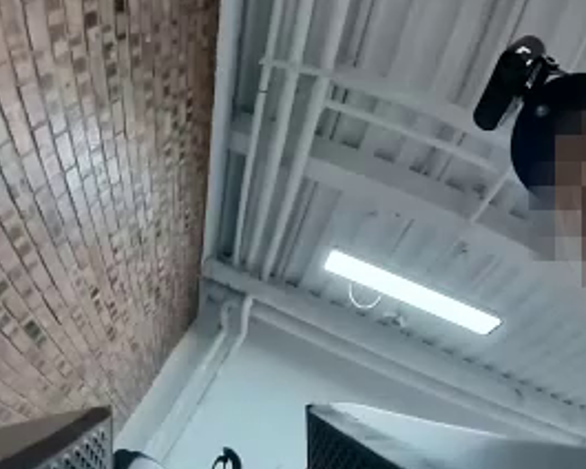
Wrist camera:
z offset the point at (379, 18) from the point at (348, 423): 1.61 m
estimated depth of the point at (235, 430): 2.54 m
measured depth of the point at (463, 16): 1.58 m
distance between the point at (463, 16) and the point at (390, 167): 1.00 m
the point at (390, 167)/the point at (49, 113) closer to camera: the point at (49, 113)
